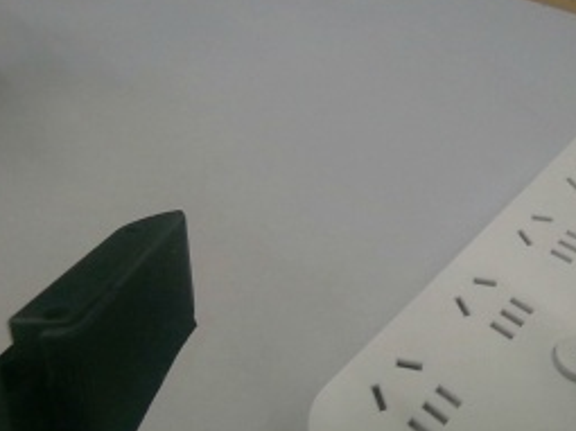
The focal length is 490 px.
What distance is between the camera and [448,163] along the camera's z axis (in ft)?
0.840

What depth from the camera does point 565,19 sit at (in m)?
0.386

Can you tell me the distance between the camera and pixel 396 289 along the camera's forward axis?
0.655ft

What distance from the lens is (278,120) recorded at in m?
0.299

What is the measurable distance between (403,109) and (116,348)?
0.262m

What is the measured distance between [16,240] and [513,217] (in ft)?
0.718

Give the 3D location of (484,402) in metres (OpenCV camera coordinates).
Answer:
(0.054, 0.052, 0.131)

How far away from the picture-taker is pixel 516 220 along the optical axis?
180mm

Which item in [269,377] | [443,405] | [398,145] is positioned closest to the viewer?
[443,405]

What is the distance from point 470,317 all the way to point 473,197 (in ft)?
0.327

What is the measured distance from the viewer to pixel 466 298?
0.157m

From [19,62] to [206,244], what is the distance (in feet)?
0.841

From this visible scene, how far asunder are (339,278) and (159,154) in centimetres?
13.5

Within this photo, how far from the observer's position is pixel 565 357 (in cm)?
13.6

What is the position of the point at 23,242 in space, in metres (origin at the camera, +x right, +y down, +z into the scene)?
(-0.120, 0.012, 0.239)

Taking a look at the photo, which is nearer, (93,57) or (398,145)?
(398,145)

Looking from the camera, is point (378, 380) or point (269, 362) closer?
point (378, 380)

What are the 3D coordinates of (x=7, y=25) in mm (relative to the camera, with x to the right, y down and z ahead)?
(-234, -160, 434)

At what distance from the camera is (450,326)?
5.92 inches

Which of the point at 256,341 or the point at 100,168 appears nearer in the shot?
the point at 256,341

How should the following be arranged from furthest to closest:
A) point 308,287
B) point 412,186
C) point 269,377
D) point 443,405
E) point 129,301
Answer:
point 412,186 → point 308,287 → point 269,377 → point 443,405 → point 129,301

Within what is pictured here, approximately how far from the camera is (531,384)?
0.437 feet

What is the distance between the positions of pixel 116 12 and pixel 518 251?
412mm
